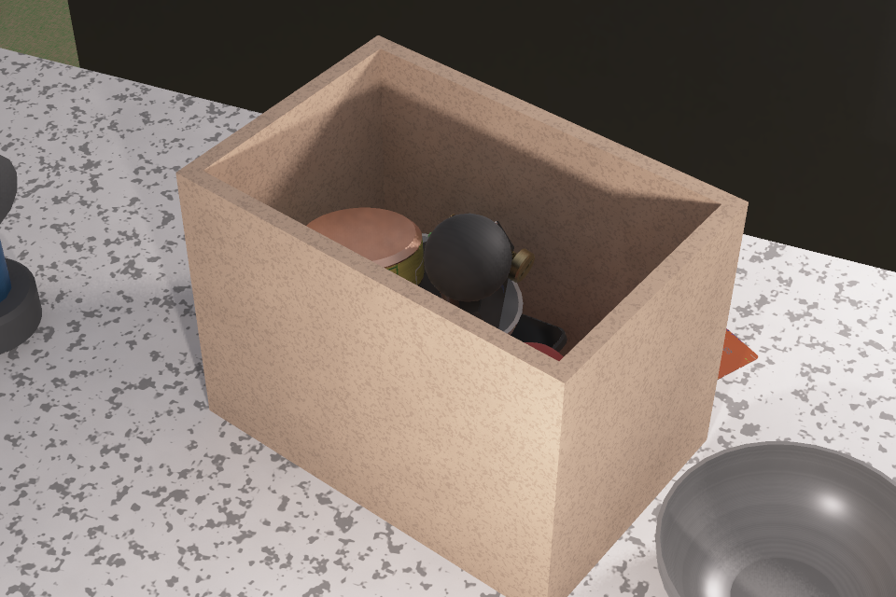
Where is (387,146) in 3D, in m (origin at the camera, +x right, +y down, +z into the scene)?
(-0.044, -0.111, 1.154)

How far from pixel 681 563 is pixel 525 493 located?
0.457 feet

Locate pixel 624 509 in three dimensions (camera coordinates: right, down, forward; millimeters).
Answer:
(117, 140, 1043)

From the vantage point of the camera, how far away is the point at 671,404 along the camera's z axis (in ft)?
3.368

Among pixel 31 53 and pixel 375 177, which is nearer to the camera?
pixel 375 177

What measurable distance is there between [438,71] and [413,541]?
32.1 cm

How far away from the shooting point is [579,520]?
0.979m

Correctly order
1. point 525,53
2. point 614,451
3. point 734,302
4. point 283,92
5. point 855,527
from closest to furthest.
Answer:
point 614,451 → point 855,527 → point 734,302 → point 525,53 → point 283,92

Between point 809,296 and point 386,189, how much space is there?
1.133 ft

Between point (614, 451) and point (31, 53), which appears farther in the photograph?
point (31, 53)

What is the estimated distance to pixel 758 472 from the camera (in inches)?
41.46

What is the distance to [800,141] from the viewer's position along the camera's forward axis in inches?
64.86

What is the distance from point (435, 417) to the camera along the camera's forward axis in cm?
96.1

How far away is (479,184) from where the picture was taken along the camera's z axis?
1112mm

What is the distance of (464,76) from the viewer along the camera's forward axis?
1074 millimetres

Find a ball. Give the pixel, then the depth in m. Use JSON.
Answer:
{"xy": [468, 257], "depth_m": 0.982}

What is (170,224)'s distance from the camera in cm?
129.9

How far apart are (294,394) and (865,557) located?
1.288 ft
